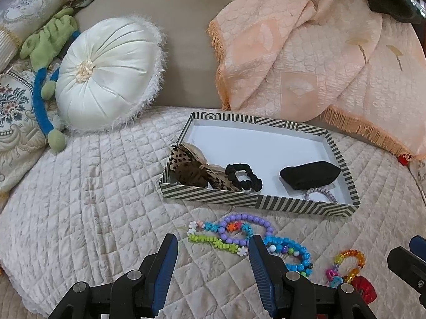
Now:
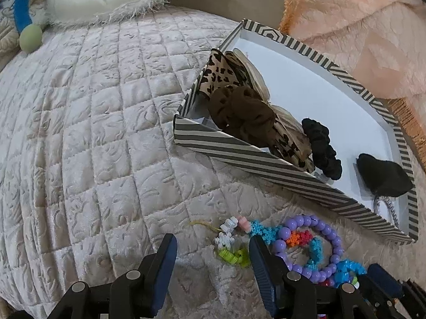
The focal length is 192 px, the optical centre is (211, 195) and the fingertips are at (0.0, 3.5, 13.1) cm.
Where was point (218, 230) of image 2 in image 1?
[188, 228]
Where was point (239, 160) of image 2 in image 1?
[194, 196]
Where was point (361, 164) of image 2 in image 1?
[284, 175]
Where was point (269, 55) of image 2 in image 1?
[214, 130]
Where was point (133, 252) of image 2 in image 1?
[149, 245]
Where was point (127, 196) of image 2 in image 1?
[145, 223]
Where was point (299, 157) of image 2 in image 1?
[227, 186]
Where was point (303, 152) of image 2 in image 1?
[227, 183]
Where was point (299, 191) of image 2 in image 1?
[231, 203]
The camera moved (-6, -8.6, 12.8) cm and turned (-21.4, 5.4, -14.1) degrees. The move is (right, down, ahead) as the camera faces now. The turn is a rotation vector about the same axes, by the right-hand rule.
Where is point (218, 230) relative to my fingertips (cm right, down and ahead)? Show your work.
Match in image 1: (188, 228)
Lens distortion: small
Without the rotation = (188, 228) rotated by (21.4, -5.4, 14.1) degrees = (170, 147)
Parallax in y = 147 − 230 = -83 px
Pixels from centre = 147 − 195 = -48 px
Depth = (focal length × move down − pixels from centre × move ahead) / parallax = (192 × (-8.6) − (-48) × 12.8) / (-83) = (-1651.2 − (-614.4)) / (-83) = -1036.8 / (-83) = 12.5 cm
Right of the camera = (x − centre x) × depth / focal length = (218 − 211) × 12.5 / 192 = 0.5 cm
Down from the camera = (y − centre y) × depth / focal length = (230 − 195) × 12.5 / 192 = 2.3 cm
Offset = (right, down, depth) − fingertips = (0.5, 2.3, 12.5) − (0.0, 3.5, 13.1) = (0.5, -1.2, -0.6) cm
Between the fingers? maybe
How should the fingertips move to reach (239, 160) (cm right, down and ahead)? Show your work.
Match in image 1: (194, 196)
Lens distortion: small
Without the rotation = (194, 196) rotated by (21.4, -5.4, 14.1) degrees = (183, 114)
Parallax in x = 183 − 239 = -56 px
Pixels from centre = 183 − 211 = -28 px
Depth = (focal length × move right − pixels from centre × move ahead) / parallax = (192 × (-6) − (-28) × 12.8) / (-56) = (-1152 − (-358.4)) / (-56) = -793.6 / (-56) = 14.2 cm
Right of the camera = (x − centre x) × depth / focal length = (239 − 211) × 14.2 / 192 = 2.1 cm
Down from the camera = (y − centre y) × depth / focal length = (160 − 195) × 14.2 / 192 = -2.6 cm
Offset = (right, down, depth) − fingertips = (2.1, -2.6, 14.2) − (0.0, 3.5, 13.1) = (2.1, -6.1, 1.1) cm
Between the fingers? no
